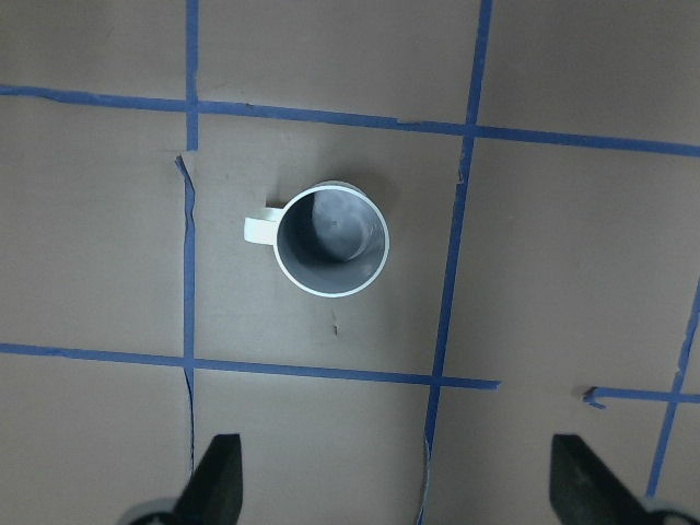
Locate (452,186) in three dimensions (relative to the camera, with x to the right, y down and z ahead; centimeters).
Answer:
(8.9, -7.0, 45.4)

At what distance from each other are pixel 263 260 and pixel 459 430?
10.16 inches

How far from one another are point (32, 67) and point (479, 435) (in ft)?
1.74

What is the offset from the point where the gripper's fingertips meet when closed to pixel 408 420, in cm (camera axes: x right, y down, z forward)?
(4.3, 9.8, 34.5)

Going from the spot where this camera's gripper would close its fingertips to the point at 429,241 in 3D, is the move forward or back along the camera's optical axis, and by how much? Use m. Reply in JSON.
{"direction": "forward", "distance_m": 0.305}

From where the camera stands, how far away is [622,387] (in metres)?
0.50

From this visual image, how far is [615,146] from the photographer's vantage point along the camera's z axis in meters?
0.45

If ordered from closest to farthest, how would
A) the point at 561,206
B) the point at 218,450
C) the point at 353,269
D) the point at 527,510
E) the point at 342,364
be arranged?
the point at 218,450 < the point at 353,269 < the point at 561,206 < the point at 342,364 < the point at 527,510

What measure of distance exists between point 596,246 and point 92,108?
1.524ft

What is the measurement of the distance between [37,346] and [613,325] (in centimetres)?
55.0

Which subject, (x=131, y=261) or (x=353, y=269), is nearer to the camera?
(x=353, y=269)

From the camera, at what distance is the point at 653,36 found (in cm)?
42.8

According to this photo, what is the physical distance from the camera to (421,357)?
49.1cm

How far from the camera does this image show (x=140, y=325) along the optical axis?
479 millimetres

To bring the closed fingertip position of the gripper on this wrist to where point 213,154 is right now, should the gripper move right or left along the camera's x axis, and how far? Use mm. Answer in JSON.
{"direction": "left", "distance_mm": 134}

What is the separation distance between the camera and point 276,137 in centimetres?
44.2

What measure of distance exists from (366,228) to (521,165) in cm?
14.7

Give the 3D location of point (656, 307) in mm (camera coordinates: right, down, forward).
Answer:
(289, 41, 482)

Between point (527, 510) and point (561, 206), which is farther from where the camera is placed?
point (527, 510)

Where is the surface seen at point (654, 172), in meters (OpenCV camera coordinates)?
(0.270, -0.083, 0.453)

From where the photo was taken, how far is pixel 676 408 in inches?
19.93

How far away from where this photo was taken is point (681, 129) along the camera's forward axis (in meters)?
0.45

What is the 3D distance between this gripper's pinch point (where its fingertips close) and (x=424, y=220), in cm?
32.0

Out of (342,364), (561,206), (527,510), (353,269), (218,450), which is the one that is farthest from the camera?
(527,510)

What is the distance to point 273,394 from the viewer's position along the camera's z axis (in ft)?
1.63

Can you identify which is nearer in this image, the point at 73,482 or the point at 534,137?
the point at 534,137

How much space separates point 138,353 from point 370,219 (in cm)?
25.6
